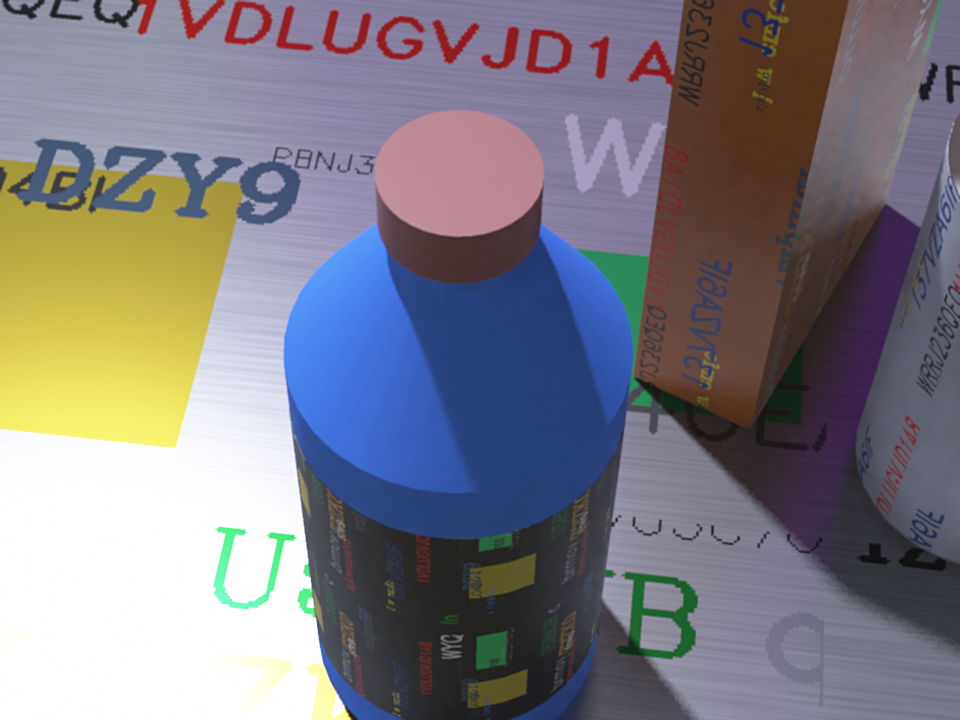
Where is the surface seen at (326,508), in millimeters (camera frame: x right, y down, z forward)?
(-31, 30, 376)

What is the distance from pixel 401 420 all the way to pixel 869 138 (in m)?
0.182

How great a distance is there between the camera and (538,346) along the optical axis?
343mm

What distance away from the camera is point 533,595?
38.7 cm

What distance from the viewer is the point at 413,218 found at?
1.053 feet

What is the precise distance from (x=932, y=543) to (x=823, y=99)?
13.2cm

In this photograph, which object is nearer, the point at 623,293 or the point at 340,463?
the point at 340,463

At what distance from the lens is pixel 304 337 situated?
360 millimetres

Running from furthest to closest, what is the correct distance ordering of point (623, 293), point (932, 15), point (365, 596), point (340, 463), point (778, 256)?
point (623, 293) > point (932, 15) > point (778, 256) > point (365, 596) > point (340, 463)

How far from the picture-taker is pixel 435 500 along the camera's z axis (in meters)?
0.351

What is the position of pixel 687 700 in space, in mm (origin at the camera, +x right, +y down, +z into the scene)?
(51, 83, 452)

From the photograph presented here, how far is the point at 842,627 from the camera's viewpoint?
0.464m

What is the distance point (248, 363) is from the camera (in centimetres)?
51.0

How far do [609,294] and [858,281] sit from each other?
0.180 metres

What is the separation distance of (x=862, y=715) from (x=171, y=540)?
0.587 ft

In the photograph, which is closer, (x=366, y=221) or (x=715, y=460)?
(x=715, y=460)

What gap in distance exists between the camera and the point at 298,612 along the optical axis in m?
0.465

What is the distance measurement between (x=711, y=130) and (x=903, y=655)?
141mm

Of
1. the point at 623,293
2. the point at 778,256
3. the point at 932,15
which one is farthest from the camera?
the point at 623,293

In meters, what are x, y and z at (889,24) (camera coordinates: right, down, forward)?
(0.094, -0.077, 0.427)

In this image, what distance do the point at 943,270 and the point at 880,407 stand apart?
0.062 metres

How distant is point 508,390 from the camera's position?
343 mm
